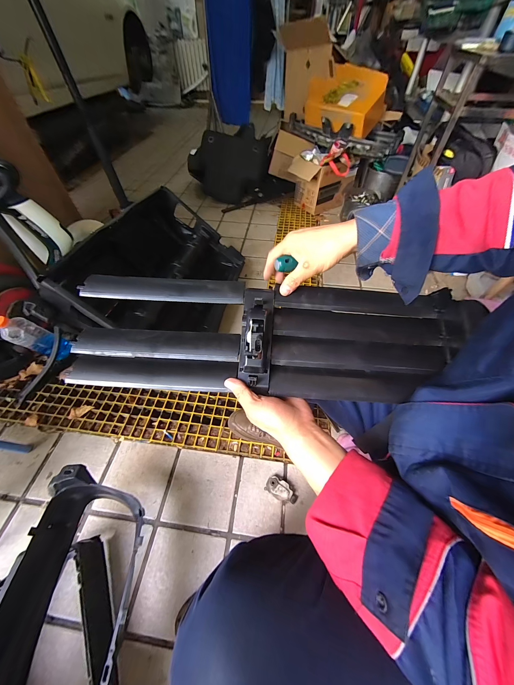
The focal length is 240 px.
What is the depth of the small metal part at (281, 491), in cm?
73.3
